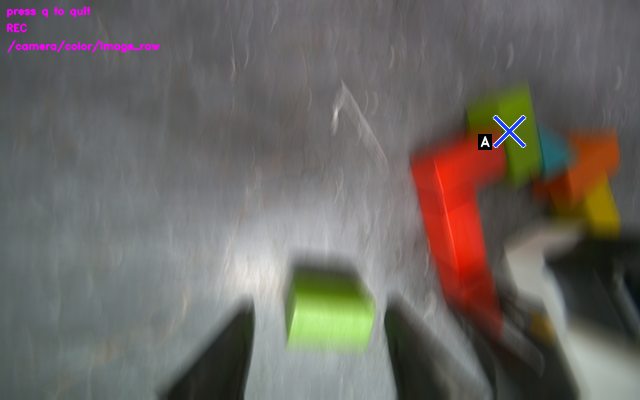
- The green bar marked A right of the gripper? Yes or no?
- yes
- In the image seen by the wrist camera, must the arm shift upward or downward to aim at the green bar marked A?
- up
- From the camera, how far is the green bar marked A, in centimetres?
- 16.6 cm
